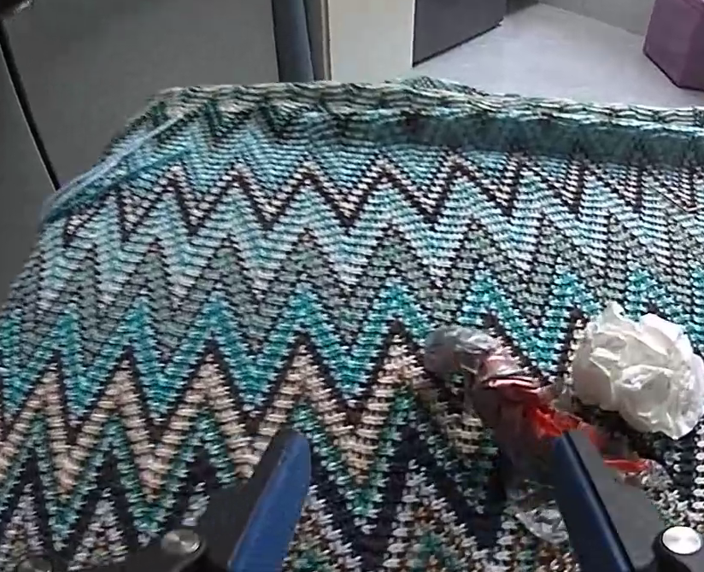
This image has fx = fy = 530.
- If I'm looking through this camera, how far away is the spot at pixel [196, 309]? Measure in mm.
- 247mm
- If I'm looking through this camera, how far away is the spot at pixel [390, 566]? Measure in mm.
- 166mm
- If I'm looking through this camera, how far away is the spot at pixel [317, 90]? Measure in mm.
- 369mm
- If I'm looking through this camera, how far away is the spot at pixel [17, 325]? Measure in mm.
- 244mm
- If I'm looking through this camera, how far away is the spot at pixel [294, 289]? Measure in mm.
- 253mm
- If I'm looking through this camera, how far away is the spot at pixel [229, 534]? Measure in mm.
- 81mm
